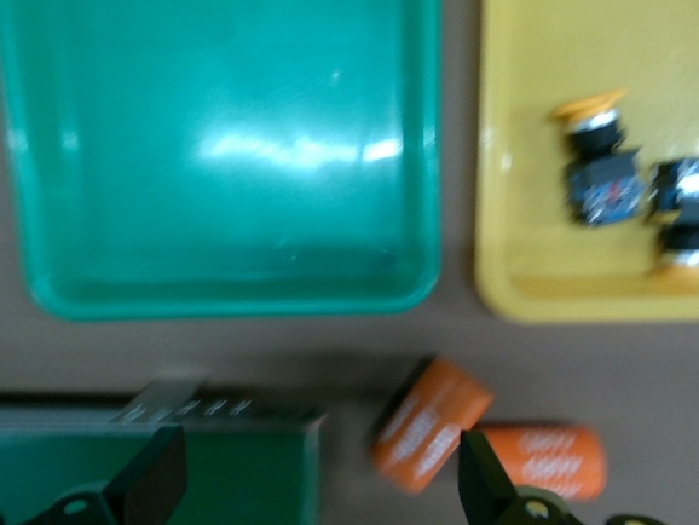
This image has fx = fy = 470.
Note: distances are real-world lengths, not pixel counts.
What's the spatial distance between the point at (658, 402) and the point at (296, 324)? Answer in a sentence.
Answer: Measured point to point, the point at (658, 402) and the point at (296, 324) are 26.7cm apart.
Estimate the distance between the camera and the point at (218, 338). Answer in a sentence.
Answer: From where the picture was taken, the point at (218, 338) is about 31.7cm away.
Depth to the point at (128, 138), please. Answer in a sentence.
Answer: From the viewpoint of this photo, the point at (128, 138) is 29.8cm away.
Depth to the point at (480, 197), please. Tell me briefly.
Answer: The point at (480, 197) is at a depth of 30.7cm.
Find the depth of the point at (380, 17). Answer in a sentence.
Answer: The range from the camera to the point at (380, 17) is 29.0cm.
